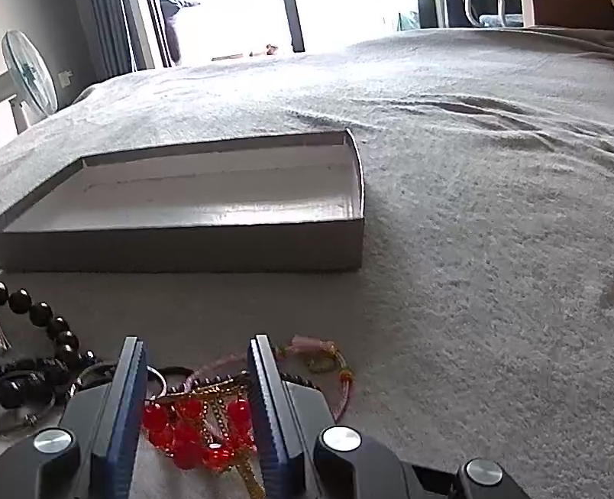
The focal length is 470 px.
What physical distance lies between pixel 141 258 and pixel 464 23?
238.4 centimetres

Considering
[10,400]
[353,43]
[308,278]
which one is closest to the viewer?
[10,400]

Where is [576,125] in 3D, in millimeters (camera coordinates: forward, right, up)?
(519, 357, 149)

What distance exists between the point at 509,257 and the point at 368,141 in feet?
0.84

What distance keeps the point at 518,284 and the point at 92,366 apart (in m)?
0.25

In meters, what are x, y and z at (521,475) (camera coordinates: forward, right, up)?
(0.156, 0.089, -0.086)

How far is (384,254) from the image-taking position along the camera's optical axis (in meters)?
0.31

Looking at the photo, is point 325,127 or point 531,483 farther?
point 325,127

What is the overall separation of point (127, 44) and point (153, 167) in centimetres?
230.5

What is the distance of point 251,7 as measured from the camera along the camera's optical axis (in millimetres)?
2705

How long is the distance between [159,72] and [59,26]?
1602mm

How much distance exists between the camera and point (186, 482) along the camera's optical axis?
0.535 ft

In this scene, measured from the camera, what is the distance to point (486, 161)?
0.43m

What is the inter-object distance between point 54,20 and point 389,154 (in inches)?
96.80

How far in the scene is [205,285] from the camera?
0.29m

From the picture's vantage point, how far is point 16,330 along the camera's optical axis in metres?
0.26

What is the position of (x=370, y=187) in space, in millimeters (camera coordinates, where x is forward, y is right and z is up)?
(402, 56, 52)

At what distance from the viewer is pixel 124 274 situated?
30.8cm

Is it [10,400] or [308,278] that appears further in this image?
[308,278]

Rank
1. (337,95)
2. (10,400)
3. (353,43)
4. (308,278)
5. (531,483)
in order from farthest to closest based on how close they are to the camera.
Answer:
(353,43) > (337,95) > (308,278) > (10,400) > (531,483)

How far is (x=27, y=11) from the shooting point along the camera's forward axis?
1858 mm

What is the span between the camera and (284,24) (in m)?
2.70

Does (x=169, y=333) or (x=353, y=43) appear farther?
(x=353, y=43)
